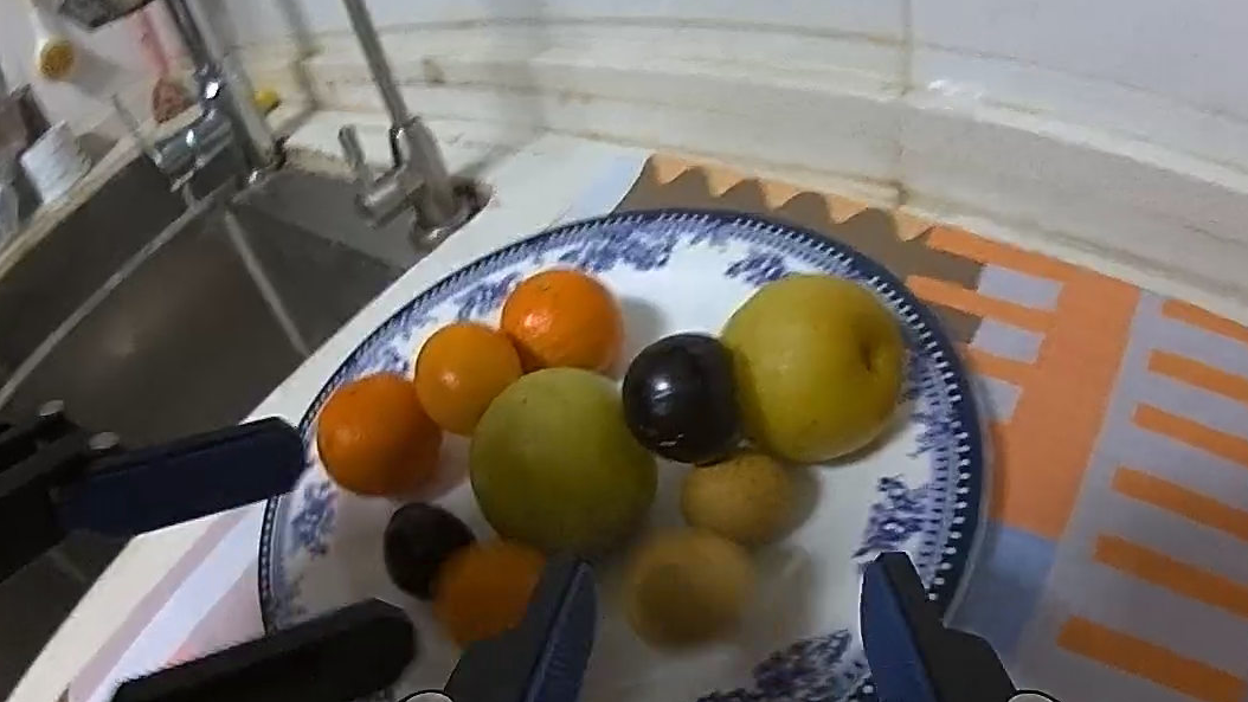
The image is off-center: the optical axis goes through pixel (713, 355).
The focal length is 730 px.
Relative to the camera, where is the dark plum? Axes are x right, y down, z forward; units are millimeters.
(-10, 5, 163)
